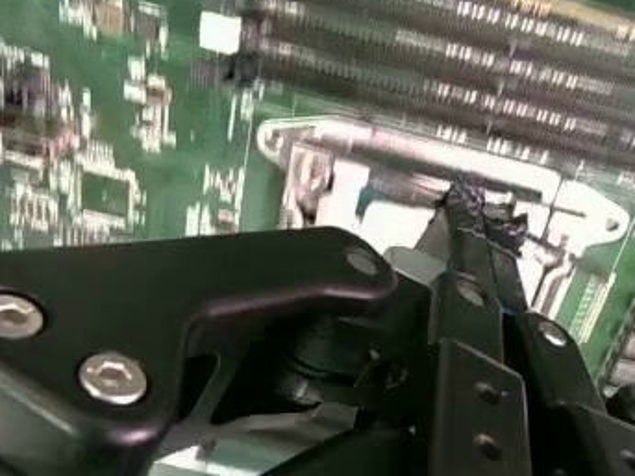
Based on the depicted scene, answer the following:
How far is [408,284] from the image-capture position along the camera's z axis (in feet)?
0.40

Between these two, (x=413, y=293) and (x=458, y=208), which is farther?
(x=458, y=208)

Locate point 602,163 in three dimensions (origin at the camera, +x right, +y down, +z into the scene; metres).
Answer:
(0.074, -0.020, 0.186)

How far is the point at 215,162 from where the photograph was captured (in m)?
0.21

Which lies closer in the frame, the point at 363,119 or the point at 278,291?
the point at 278,291

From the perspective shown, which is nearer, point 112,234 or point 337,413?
point 337,413

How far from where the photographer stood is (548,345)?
116mm

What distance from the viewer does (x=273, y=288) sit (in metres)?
0.10

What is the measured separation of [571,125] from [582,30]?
0.077 ft

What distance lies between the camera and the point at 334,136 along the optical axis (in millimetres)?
196

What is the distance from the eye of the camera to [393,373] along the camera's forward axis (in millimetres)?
106

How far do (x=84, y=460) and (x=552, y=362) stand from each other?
2.83 inches

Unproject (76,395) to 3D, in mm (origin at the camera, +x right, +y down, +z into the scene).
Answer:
(-22, 15, 70)

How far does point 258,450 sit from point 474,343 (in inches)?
6.33

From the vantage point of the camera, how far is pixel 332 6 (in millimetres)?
180

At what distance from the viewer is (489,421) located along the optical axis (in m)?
0.08

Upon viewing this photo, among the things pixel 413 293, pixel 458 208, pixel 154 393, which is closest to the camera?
pixel 154 393

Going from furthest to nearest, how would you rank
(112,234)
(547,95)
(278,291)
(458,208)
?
(112,234)
(547,95)
(458,208)
(278,291)

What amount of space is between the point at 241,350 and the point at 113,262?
20mm

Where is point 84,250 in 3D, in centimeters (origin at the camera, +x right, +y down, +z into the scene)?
(-2.7, 0.2, 9.1)

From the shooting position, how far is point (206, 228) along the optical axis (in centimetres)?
21.9

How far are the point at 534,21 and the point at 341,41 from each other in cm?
4.6

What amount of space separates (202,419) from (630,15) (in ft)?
0.45
